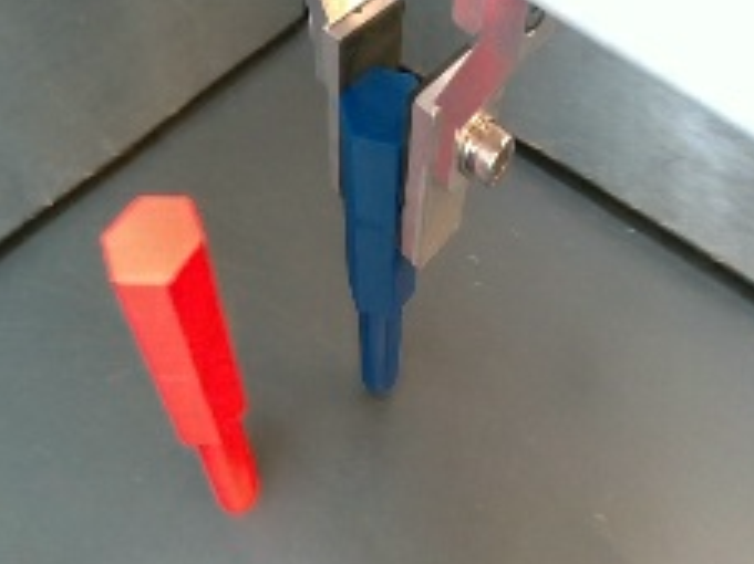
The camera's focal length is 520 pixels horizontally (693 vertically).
Operator: The red stick at (157, 260) — real length? I need it in mm.
Robot: Estimated 91 mm.
Operator: To grasp the red stick at (157, 260), what opening width is needed? I need it in mm.
Robot: About 20 mm across.
